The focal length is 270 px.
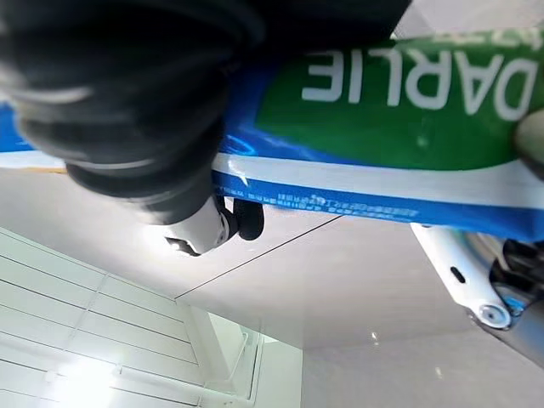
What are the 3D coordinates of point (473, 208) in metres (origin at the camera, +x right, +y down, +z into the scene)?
(0.077, -0.003, 0.096)

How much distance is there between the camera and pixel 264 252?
0.961m

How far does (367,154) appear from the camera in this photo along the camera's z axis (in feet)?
0.326

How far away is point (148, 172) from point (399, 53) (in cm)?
8.3

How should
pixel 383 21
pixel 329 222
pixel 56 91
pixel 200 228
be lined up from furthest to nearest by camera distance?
pixel 329 222, pixel 200 228, pixel 383 21, pixel 56 91

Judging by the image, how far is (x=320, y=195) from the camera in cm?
10.9

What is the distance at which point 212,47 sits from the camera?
0.066 metres

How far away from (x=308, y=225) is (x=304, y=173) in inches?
28.34

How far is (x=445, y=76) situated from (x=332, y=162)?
49mm

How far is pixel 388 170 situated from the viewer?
0.335ft

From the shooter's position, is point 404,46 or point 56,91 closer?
point 56,91

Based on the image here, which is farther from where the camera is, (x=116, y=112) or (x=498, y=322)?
(x=498, y=322)

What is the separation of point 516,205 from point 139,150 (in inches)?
4.69

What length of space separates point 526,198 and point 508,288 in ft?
0.408

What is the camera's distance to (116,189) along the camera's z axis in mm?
81

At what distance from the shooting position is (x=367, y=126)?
4.04 inches

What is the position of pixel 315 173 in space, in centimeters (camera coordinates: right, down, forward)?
(2.1, -1.6, 9.7)

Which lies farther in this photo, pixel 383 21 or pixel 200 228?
pixel 200 228

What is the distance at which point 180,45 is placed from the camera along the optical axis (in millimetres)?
60

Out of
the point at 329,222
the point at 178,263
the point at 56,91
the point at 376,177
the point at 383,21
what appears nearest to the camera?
the point at 56,91

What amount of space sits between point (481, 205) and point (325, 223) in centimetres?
69.5

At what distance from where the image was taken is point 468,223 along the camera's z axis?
9.7cm

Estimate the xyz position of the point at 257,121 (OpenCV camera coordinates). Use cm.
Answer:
(-0.1, -3.3, 9.3)
